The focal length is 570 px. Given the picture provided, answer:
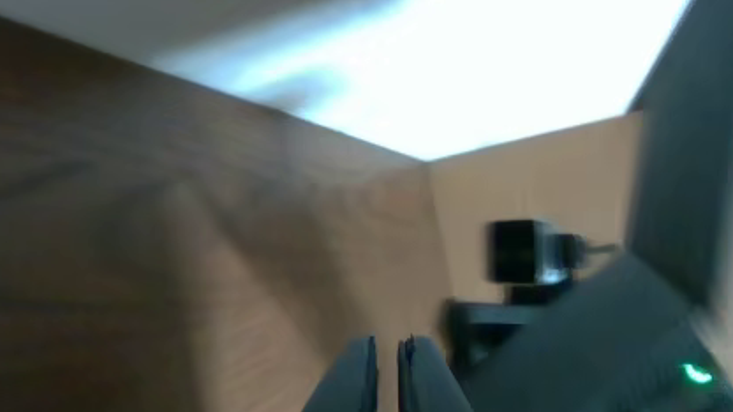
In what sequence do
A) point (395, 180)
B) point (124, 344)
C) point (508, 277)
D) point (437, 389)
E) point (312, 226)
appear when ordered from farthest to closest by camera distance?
point (395, 180)
point (312, 226)
point (508, 277)
point (124, 344)
point (437, 389)

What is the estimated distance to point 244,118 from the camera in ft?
1.498

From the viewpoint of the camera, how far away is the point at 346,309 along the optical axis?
575 mm

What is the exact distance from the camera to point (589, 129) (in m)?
0.931

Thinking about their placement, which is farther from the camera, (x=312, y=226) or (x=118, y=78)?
(x=312, y=226)

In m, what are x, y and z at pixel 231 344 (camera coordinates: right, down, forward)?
(-0.089, 0.091, 0.391)

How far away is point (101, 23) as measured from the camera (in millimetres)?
287

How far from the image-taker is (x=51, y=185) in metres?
0.277

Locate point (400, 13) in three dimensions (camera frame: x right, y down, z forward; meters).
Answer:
(0.023, -0.126, 0.365)

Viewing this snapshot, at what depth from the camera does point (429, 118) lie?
71.0 cm

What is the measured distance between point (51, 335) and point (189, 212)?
12.5cm

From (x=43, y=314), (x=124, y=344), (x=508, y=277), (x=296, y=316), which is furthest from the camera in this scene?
(x=296, y=316)

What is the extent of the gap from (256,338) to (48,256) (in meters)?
0.180

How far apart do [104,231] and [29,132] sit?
2.45 inches

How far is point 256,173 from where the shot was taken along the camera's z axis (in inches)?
18.23

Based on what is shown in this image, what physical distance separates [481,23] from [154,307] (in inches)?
11.57

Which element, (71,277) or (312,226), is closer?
(71,277)

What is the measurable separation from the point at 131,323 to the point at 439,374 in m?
0.271

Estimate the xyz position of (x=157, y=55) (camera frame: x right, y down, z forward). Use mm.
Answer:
(-125, -91, 342)

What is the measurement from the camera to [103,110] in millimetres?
316

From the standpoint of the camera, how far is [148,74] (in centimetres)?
35.5

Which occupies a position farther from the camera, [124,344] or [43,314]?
[124,344]

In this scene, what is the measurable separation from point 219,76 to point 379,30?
0.117m
